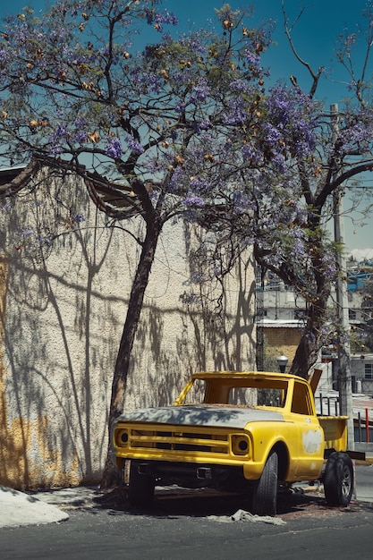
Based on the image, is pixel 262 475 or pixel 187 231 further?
pixel 187 231

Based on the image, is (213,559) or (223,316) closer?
(213,559)

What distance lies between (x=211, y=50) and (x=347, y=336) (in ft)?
24.6

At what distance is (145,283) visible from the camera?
1266 cm

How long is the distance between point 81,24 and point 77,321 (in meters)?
4.68

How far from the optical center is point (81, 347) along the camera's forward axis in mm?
13977

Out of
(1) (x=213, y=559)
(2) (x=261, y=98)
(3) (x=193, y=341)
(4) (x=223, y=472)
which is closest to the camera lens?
(1) (x=213, y=559)

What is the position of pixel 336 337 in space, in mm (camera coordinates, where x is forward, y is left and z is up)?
(17969, -3181, -1221)

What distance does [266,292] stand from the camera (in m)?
53.6

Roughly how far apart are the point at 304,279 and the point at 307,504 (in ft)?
18.6

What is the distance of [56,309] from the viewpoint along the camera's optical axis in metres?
13.5

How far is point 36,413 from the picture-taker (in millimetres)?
12859

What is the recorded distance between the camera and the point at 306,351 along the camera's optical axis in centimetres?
1759

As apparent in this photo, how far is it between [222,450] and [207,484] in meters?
0.46

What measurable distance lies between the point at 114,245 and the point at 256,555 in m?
7.89

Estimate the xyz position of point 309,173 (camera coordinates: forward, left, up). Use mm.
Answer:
(17094, -2486, 2153)

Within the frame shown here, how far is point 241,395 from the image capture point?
1862 centimetres

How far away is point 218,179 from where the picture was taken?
1301cm

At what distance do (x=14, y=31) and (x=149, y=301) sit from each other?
571 cm

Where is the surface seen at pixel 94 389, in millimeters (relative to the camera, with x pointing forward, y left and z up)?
(14180, 1539, -1830)

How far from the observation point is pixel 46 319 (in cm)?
1322

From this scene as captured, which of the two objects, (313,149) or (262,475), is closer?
(262,475)

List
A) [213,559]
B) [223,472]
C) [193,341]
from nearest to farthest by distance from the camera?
[213,559] < [223,472] < [193,341]
